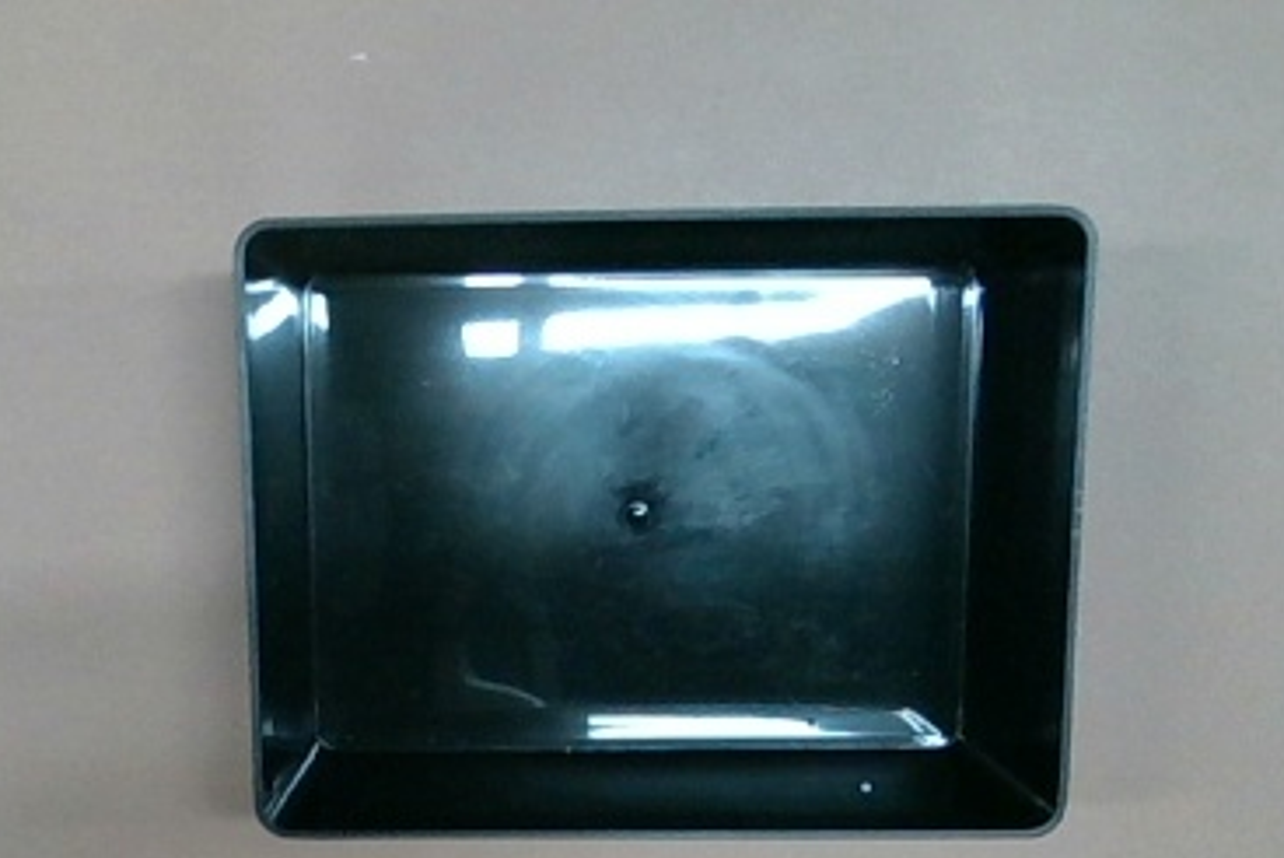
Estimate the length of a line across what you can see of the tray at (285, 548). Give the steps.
Physical size ≈ 33.9 cm
Opposite edges: (251, 525), (1080, 519)
Size in the image = √((1080 - 251)² + (525 - 519)²) = 829 px
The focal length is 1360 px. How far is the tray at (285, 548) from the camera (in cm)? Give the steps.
Distance = focal length × physical size / size in the image = 1360 × 33.9 / 829 = 55.6 cm
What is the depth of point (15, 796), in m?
0.651
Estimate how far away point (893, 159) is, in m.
0.589
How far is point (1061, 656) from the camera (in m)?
0.540
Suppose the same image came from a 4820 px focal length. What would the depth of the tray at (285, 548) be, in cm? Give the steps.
Distance = focal length × physical size / size in the image = 4820 × 33.9 / 829 = 197.1 cm
